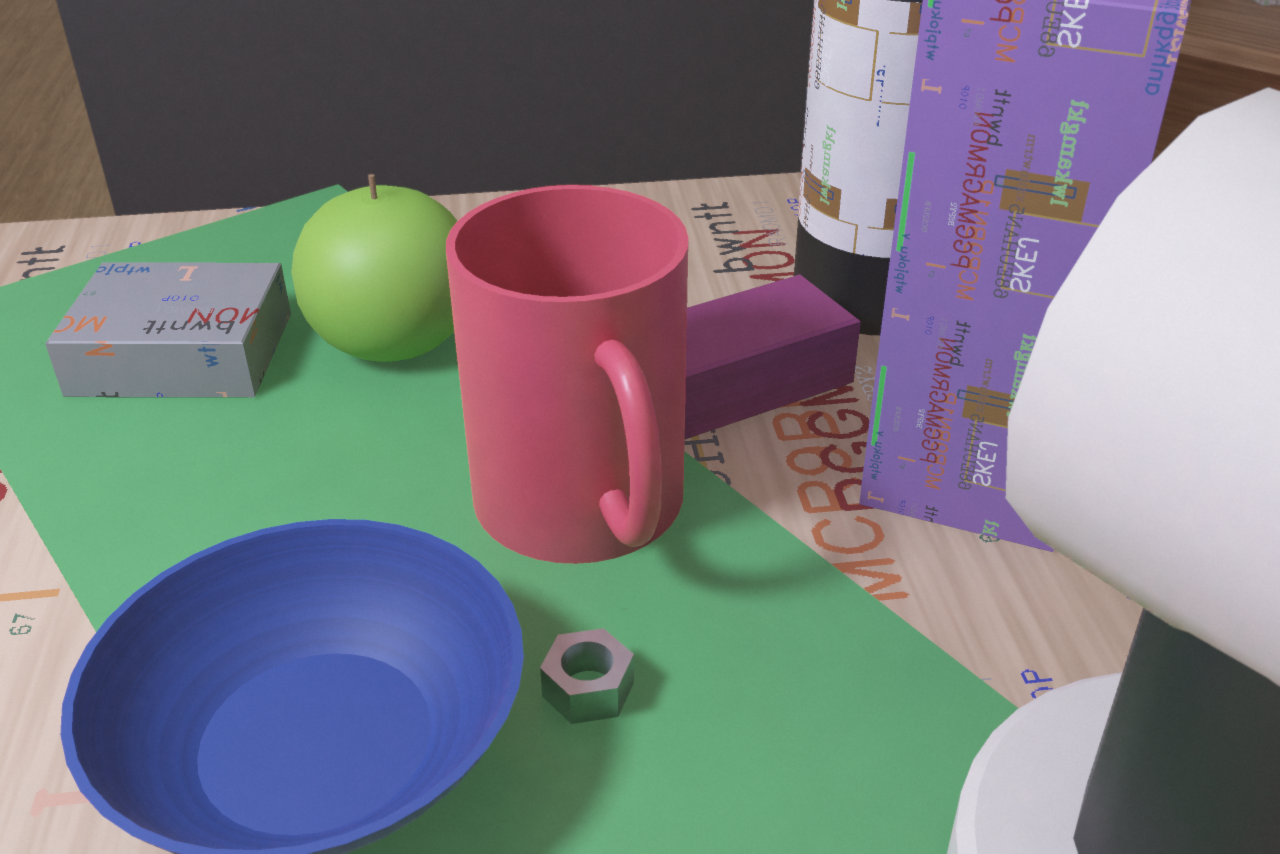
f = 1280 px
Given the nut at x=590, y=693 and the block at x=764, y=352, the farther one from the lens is the block.
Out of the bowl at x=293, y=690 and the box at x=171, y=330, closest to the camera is the bowl.
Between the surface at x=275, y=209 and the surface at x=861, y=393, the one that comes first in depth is the surface at x=861, y=393.
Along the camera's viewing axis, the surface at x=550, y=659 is 0.402 m out.
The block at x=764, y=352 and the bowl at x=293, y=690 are 0.220 m apart.
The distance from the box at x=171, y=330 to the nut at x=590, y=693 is 0.256 m.
